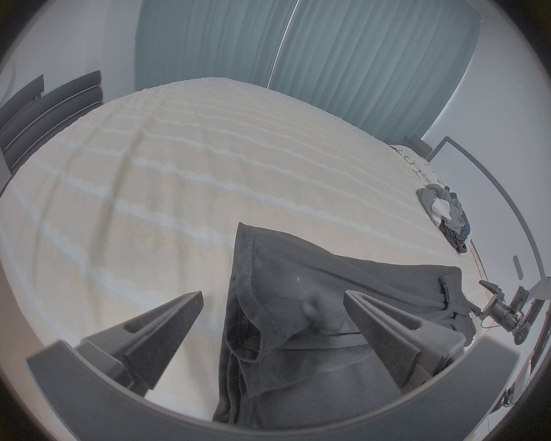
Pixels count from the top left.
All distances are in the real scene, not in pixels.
The vector from pixel 329,121 to pixel 360,253 has a length of 809 mm.
Straight-line distance, pixel 286,146 to pixel 319,193: 146 mm.
The range from the camera to pixel 286,146 is 319 mm.
Relative to the camera, pixel 360,253 sits at a depth of 198 mm.
Of pixel 329,121 and pixel 388,207, the one farther from the camera is pixel 329,121.
Pixel 379,198 has a depth from the camera of 324 mm.
Pixel 252,325 lies at roughly 99 mm from the camera.
From the look of it, pixel 319,193 is 247 mm from the camera.
